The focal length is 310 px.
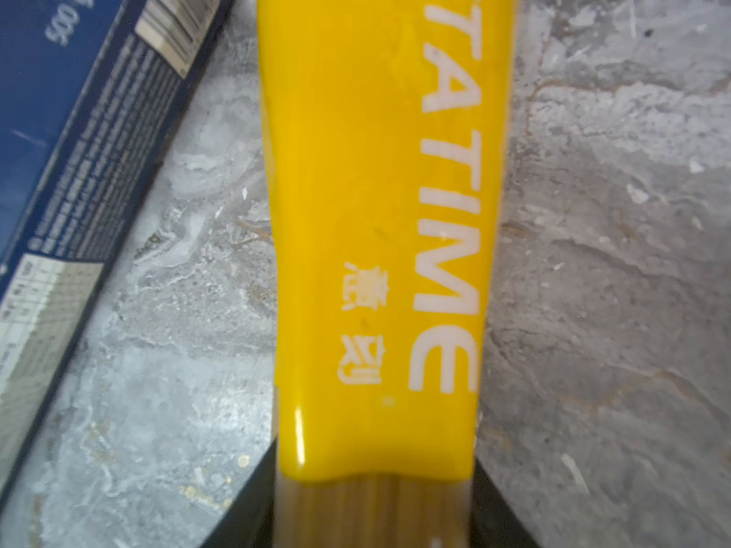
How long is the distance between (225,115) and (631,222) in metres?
0.147

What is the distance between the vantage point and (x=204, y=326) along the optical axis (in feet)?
0.368

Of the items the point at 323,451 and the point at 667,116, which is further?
the point at 667,116

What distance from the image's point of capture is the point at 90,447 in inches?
4.49

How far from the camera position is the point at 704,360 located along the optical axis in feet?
0.321

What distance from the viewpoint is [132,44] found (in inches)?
3.49

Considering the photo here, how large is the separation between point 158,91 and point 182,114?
0.66 inches

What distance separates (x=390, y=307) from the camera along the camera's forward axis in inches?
2.54

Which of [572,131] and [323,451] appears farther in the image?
[572,131]

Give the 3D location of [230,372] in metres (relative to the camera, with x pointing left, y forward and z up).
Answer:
(0.049, 0.111, -0.034)

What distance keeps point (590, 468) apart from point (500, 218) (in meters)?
0.080

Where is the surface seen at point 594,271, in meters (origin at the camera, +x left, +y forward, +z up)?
(-0.075, 0.102, 0.001)

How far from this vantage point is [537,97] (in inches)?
4.16

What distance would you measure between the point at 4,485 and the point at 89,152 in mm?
120

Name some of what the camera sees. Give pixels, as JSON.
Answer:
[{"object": "yellow PASTATIME bag", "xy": [379, 190]}]

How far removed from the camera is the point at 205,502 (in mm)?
109

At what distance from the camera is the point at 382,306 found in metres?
0.064
